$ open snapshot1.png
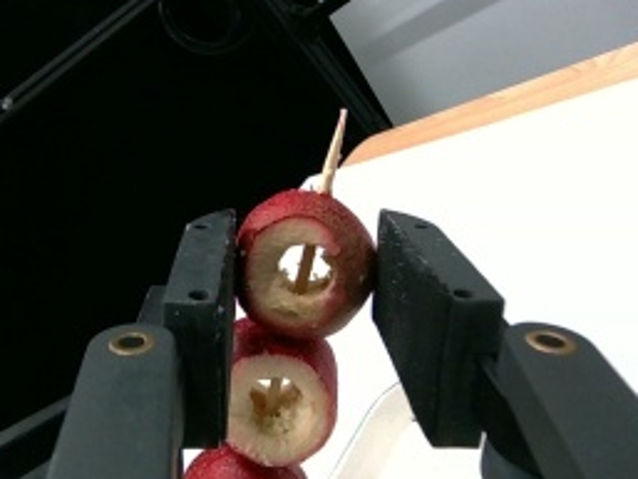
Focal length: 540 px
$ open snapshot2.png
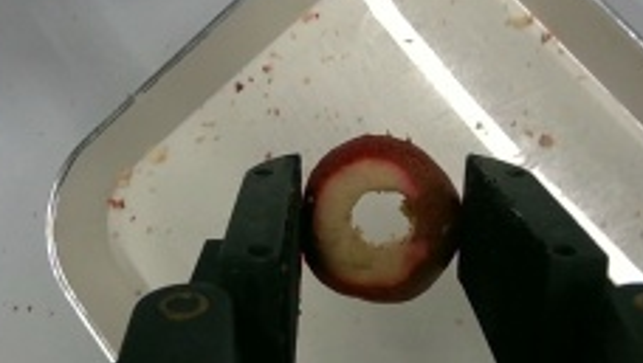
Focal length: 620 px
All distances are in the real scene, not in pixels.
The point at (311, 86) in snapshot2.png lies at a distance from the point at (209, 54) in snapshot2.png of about 0.1 ft.
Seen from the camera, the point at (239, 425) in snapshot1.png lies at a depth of 0.4 ft.
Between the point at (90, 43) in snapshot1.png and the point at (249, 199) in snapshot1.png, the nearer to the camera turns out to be the point at (90, 43) in snapshot1.png.
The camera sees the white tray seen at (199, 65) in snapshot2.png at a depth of 0.6 ft.
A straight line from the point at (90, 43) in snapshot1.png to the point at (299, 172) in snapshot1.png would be 2.3 ft long.
